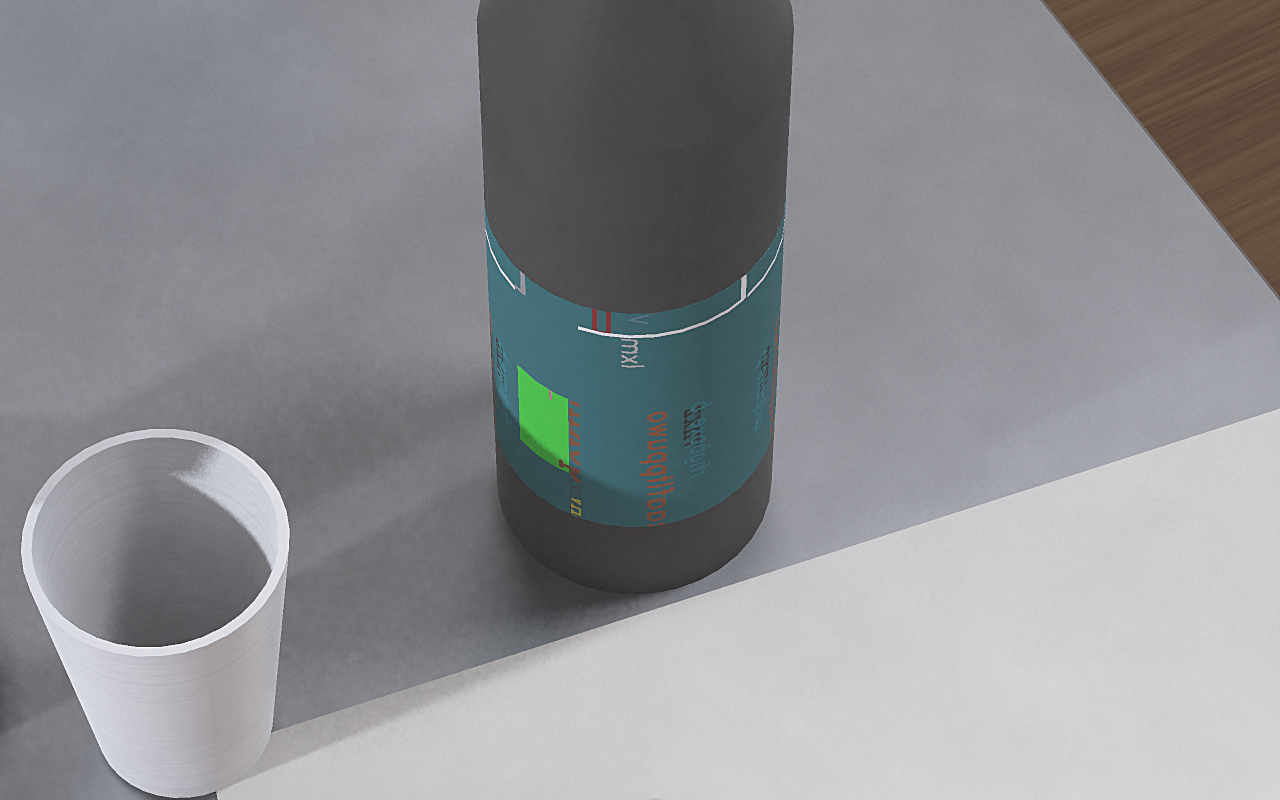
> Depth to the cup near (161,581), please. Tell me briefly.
The distance between the lens and the cup near (161,581) is 4.6 ft.
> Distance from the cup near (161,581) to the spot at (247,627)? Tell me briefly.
Taking depth into account, the spot at (247,627) and the cup near (161,581) are 0.3 ft apart.
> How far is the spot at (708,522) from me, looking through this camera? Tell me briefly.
The spot at (708,522) sits 4.6 ft from the camera.
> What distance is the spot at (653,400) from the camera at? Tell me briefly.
The spot at (653,400) sits 4.4 ft from the camera.
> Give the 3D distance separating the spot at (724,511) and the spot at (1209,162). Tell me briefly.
The spot at (724,511) and the spot at (1209,162) are 3.5 ft apart.
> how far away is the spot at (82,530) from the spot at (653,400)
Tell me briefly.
The distance separating the spot at (653,400) and the spot at (82,530) is roughly 0.6 ft.
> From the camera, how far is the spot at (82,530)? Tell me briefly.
From the viewpoint of this photo, the spot at (82,530) is 4.4 ft away.
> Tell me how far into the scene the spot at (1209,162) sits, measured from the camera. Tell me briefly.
In this image, the depth of the spot at (1209,162) is roughly 8.0 ft.
